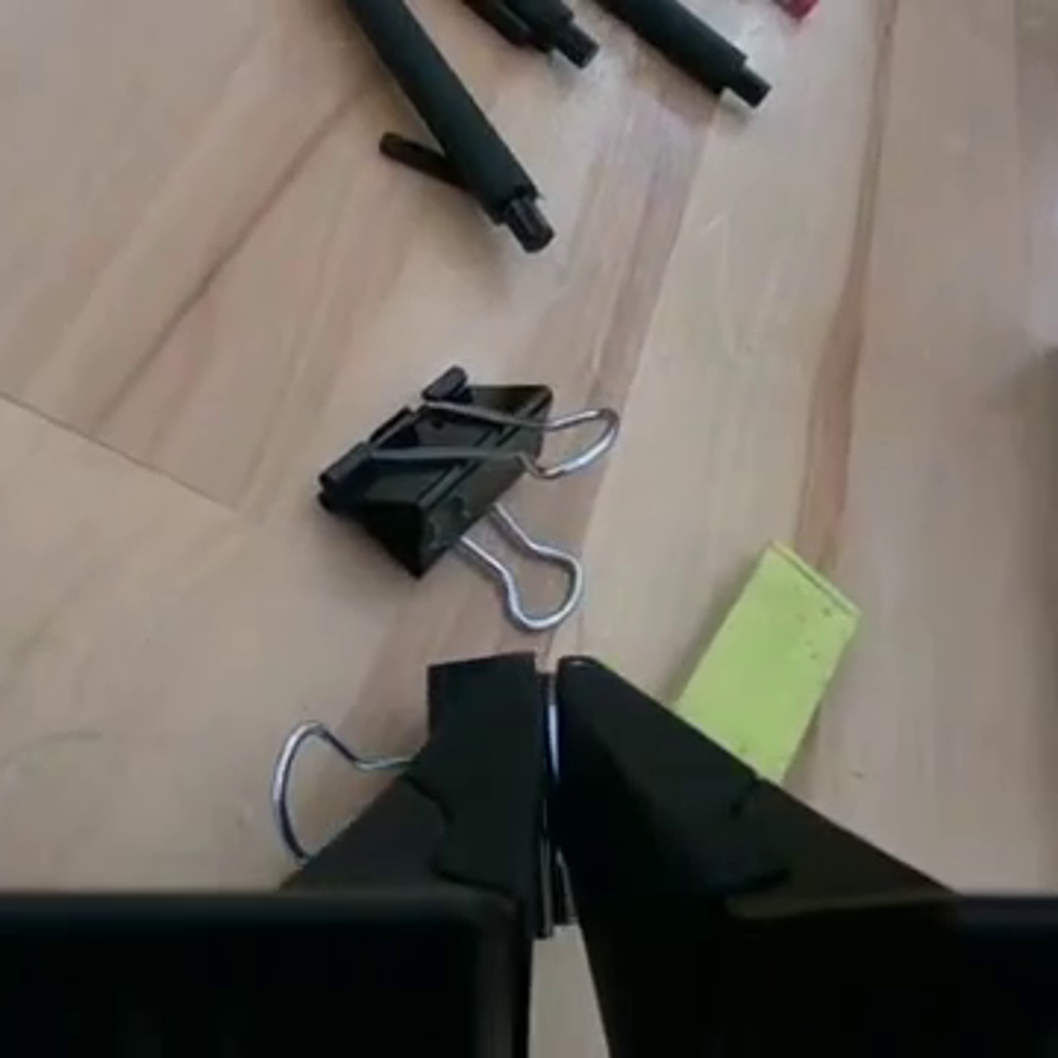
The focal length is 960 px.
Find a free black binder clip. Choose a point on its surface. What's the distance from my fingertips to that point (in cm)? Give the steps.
Where the fingertips would meet: pixel (539, 695), depth ≈ 10.9 cm
Free black binder clip: pixel (421, 483), depth ≈ 13.4 cm
Ahead = object depth - fingertip depth = 13.4 - 10.9 = 2.5 cm
Right of the fingertips ≈ -1.4 cm
Down from the fingertips ≈ -2.5 cm
Distance = √(ahead² + right² + down²) = √(2.5² + (-1.4)² + (-2.5)²) = 3.8 cm
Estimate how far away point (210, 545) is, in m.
0.131
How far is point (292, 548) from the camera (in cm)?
13.5
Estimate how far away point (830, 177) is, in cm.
23.0
